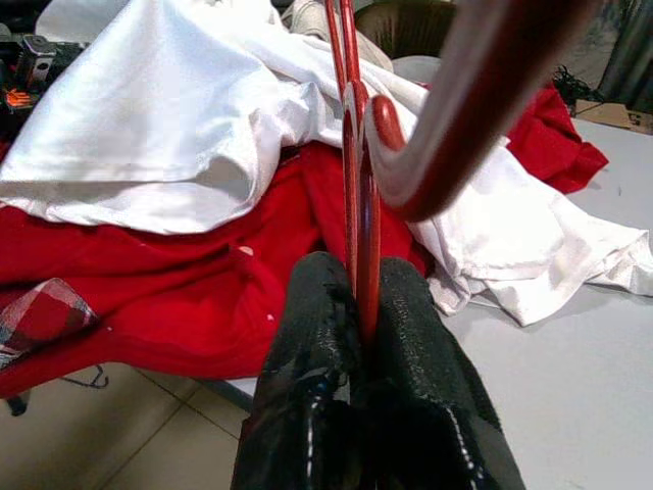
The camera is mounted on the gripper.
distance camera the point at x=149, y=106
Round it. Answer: Along the camera's viewing axis, the point at x=149, y=106 is 26 cm out.
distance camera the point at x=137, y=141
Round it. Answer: Along the camera's viewing axis, the point at x=137, y=141 is 24 cm out.
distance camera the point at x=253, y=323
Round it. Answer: Along the camera's viewing axis, the point at x=253, y=323 is 21 cm out.
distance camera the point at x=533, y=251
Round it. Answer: Along the camera's viewing axis, the point at x=533, y=251 is 28 cm out.
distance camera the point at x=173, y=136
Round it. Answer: Along the camera's viewing axis, the point at x=173, y=136 is 25 cm out.
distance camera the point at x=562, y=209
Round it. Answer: Along the camera's viewing axis, the point at x=562, y=209 is 34 cm out.
